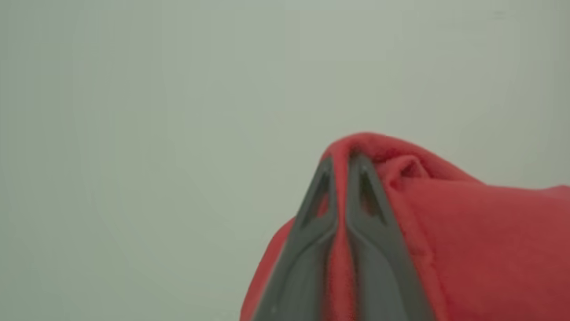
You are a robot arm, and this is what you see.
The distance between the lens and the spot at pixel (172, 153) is 40.6 cm.
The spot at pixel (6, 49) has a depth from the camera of 38.0 cm.
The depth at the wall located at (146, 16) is 41.0 cm.
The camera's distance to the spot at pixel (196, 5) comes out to 43.1 cm.
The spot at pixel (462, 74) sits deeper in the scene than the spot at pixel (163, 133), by 17.0 cm.
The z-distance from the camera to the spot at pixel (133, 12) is 40.9 cm.
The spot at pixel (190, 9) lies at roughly 42.6 cm from the camera.
